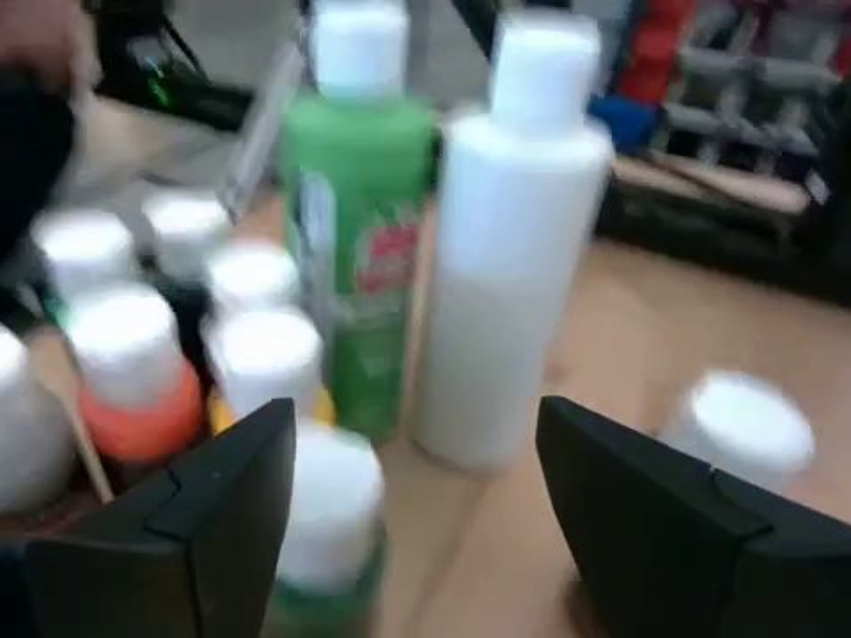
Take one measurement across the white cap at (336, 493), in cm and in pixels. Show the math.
Physical span ≈ 3.2 cm
Edge pixels: (322, 591), (346, 434)
Span in pixels = √((346 − 322)² + (591 − 434)²) = 159 px
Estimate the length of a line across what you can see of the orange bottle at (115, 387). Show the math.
Physical span ≈ 3.0 cm
Edge pixels: (78, 402), (184, 361)
Span in pixels = √((184 − 78)² + (402 − 361)²) = 114 px
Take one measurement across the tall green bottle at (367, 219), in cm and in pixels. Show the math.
Physical span ≈ 4.2 cm
Edge pixels: (288, 212), (419, 224)
Span in pixels = √((419 − 288)² + (224 − 212)²) = 132 px
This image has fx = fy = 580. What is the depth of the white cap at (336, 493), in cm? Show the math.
Distance from the camera = focal length × physical span / span in pixels = 580 × 3.2 / 159 = 11.7 cm
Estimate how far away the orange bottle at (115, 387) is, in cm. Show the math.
Distance from the camera = focal length × physical span / span in pixels = 580 × 3.0 / 114 = 15.3 cm
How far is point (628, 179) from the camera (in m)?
0.430
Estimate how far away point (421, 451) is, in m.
0.246
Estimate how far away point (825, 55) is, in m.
1.501
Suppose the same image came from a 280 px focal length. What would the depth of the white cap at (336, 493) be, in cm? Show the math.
Distance from the camera = focal length × physical span / span in pixels = 280 × 3.2 / 159 = 5.6 cm
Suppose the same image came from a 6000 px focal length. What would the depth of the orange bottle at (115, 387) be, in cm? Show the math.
Distance from the camera = focal length × physical span / span in pixels = 6000 × 3.0 / 114 = 157.9 cm
